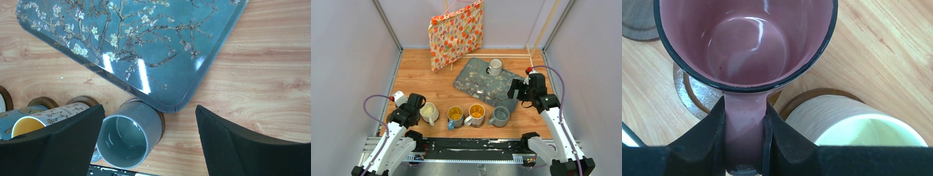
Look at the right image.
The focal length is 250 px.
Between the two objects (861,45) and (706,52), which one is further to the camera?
(861,45)

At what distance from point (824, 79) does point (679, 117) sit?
0.154 m

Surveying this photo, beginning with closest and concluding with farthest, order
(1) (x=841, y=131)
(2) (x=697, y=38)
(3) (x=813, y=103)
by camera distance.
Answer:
(2) (x=697, y=38), (3) (x=813, y=103), (1) (x=841, y=131)

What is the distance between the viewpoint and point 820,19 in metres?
0.114

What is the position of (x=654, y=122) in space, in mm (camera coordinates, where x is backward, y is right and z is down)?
(-240, -126, 35)

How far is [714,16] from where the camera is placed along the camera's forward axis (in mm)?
141

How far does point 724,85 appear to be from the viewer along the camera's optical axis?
94 mm

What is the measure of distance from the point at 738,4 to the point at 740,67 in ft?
0.124

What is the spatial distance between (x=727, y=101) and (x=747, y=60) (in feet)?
0.135

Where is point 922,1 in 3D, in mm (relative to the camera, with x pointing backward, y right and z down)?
(-268, 150, -90)

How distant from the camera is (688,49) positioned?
117mm

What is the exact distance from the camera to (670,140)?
0.244 meters

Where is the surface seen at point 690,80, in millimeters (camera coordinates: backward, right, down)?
(-234, -85, -7)

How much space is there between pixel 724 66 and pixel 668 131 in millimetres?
137

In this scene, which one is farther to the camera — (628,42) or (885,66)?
(885,66)

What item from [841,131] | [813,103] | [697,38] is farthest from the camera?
[841,131]

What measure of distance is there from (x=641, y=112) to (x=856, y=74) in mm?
224

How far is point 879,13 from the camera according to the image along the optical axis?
0.862ft

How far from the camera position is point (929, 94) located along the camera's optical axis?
277mm

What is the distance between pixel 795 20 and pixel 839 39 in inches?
5.30

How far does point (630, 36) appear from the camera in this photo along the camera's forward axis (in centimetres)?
22.4

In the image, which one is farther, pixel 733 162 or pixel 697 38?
pixel 697 38

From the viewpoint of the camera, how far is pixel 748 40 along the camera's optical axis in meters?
0.151
